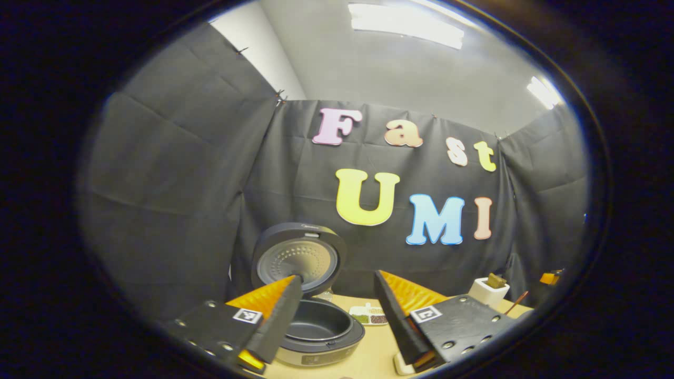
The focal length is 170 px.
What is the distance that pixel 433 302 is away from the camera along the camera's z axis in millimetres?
69

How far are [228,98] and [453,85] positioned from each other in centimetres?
272.1

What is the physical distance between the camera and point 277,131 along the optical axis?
1.031 meters

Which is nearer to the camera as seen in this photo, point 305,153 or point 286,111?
point 305,153

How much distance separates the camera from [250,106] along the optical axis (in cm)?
87.4

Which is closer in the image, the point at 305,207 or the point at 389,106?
the point at 305,207

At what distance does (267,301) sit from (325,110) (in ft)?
4.274

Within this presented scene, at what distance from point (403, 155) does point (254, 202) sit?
945 mm

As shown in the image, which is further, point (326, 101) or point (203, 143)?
point (326, 101)

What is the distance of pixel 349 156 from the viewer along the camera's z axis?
3.239ft

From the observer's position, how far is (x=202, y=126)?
0.552 m

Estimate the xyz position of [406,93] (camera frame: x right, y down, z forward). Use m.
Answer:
(1.101, -1.761, 2.072)

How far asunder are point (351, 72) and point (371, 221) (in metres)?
2.606

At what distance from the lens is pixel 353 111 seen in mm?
1122

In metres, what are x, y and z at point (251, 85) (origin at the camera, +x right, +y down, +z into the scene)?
(-0.603, -0.851, 0.833)

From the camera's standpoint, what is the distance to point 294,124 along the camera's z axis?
1.076 meters

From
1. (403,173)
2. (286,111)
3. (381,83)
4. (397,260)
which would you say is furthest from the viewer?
(381,83)

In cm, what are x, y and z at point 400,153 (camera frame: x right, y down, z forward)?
(39.5, -26.8, 97.6)

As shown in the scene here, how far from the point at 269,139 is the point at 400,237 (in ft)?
3.464

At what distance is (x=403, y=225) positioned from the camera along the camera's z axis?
0.846 m

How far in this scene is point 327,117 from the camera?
3.614 feet

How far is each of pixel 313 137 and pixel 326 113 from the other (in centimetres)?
27.7

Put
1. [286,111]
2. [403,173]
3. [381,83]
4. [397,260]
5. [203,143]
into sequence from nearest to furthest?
[203,143]
[397,260]
[403,173]
[286,111]
[381,83]
